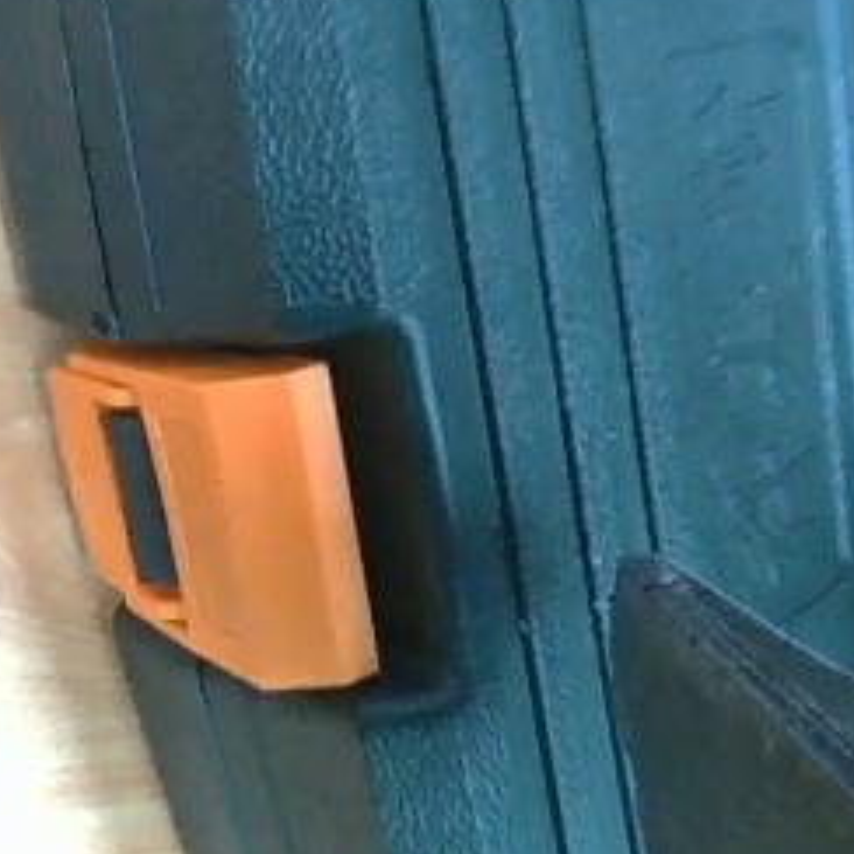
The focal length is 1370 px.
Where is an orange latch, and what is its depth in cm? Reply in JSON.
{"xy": [204, 474], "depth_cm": 15.1}
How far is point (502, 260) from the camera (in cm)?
14.8
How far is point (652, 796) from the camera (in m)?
0.132
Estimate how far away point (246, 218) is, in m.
0.137
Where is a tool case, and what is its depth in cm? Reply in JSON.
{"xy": [470, 19], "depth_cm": 14.3}
